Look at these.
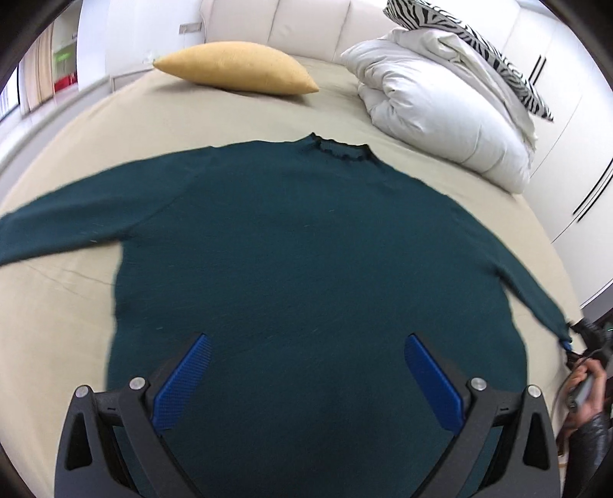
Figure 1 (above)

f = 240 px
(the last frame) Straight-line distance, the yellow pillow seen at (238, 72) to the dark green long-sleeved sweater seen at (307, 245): 46.9 cm.
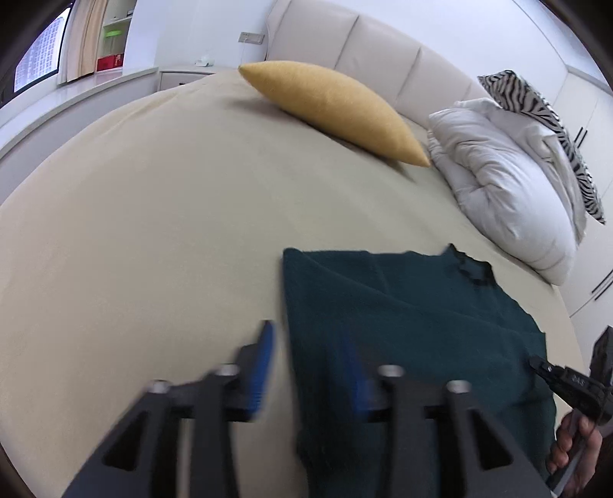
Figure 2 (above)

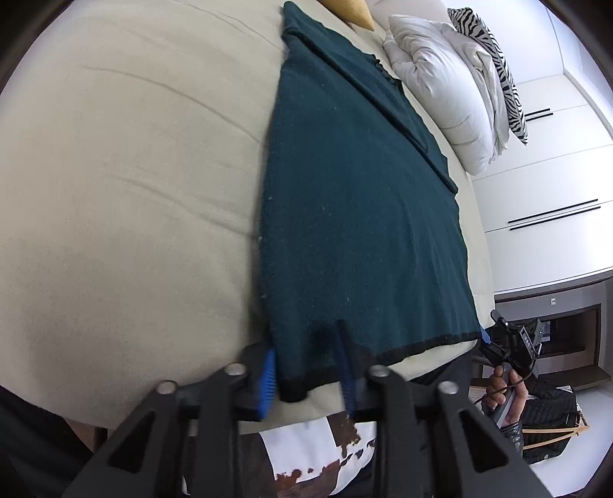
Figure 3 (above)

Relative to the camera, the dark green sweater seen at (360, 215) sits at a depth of 16.7 cm.
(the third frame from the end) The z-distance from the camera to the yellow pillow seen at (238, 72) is 37.7 cm.
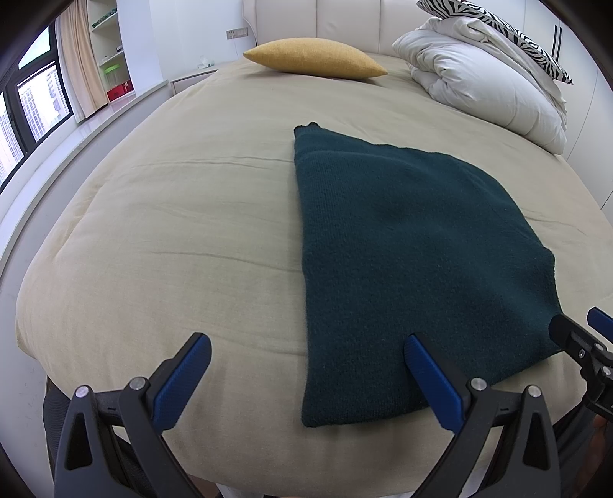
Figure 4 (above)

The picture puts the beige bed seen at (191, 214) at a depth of 19.6 cm.
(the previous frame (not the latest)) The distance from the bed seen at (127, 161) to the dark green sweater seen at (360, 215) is 15.1 cm.
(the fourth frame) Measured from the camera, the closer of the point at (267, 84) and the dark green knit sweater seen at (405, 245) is the dark green knit sweater seen at (405, 245).
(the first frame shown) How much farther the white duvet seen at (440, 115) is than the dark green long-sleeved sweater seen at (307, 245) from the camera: 15.1 cm.
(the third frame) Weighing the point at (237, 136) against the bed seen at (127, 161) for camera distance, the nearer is the bed seen at (127, 161).
